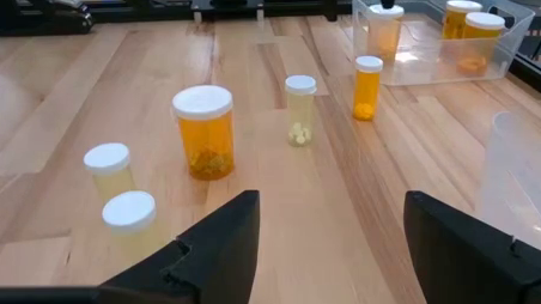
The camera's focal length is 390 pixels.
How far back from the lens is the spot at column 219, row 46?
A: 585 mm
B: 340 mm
A
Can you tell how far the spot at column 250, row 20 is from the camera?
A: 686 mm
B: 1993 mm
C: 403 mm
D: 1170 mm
A
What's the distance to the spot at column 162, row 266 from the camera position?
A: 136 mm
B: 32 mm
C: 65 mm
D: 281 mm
C
